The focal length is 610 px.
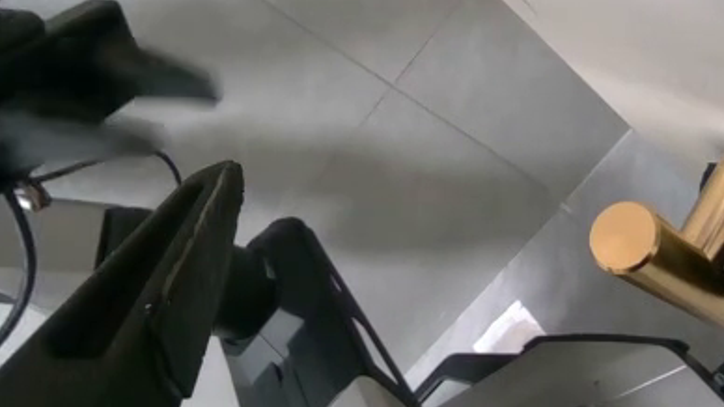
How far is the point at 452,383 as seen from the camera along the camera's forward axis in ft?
2.202

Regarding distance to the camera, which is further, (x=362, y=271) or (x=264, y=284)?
(x=362, y=271)

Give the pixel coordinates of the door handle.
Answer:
(680, 238)

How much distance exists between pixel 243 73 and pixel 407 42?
0.549ft

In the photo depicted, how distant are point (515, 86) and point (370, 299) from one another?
1.243 feet

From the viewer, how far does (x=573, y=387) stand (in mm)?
567

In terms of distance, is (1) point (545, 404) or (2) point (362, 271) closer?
(1) point (545, 404)

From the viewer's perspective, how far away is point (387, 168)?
0.736 metres

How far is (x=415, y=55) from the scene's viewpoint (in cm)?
63.7

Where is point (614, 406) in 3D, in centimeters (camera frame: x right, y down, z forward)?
(23.4, 18.8, 54.4)

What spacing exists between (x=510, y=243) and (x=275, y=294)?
44.8cm

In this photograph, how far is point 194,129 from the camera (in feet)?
2.070

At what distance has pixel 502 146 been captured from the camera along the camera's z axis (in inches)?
30.09

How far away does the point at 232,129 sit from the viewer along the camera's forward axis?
64.2 cm

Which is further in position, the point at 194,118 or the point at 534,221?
the point at 534,221

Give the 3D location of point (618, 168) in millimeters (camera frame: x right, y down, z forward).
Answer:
(365, -49, 832)

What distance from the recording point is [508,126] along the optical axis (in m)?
0.743

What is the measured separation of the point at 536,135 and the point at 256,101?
35.9cm
